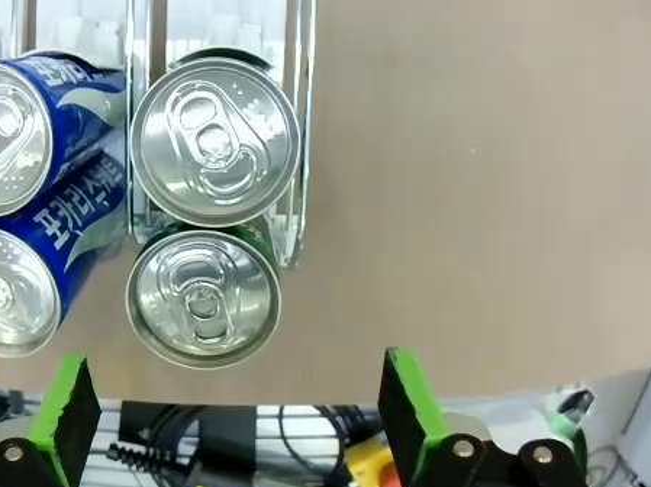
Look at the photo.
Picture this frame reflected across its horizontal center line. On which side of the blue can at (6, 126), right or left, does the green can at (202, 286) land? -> right
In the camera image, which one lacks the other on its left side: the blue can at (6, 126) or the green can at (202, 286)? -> the blue can
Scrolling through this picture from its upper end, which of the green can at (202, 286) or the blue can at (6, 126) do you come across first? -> the blue can
